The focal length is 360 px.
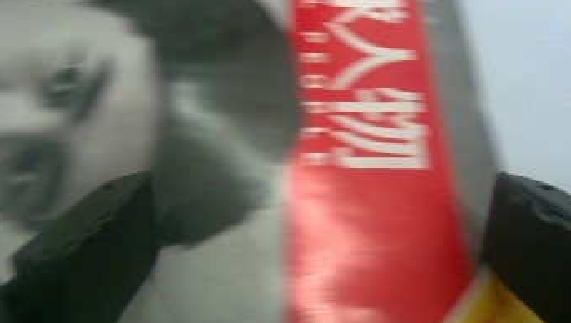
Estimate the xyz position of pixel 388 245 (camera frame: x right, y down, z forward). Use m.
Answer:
(0.029, 0.023, 0.099)

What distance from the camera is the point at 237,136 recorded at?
115 millimetres

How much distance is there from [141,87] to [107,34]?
2.8 centimetres

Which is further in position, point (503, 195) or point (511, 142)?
point (511, 142)

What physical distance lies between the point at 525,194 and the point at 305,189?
5.5cm

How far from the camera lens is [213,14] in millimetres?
137

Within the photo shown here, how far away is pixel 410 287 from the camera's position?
9.4 centimetres

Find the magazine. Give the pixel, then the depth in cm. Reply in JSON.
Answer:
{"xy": [370, 217], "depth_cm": 10.3}

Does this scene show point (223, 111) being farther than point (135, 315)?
Yes

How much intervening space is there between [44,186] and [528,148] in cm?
15.0

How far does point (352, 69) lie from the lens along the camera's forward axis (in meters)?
0.13

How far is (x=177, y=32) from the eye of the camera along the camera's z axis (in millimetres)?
132

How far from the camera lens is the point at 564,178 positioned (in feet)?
0.36

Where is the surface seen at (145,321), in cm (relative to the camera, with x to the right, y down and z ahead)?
(-3.6, 4.1, 9.2)

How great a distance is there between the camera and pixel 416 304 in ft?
0.30

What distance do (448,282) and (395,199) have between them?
2.6 cm

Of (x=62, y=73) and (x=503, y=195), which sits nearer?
(x=503, y=195)

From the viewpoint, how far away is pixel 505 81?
0.415 feet
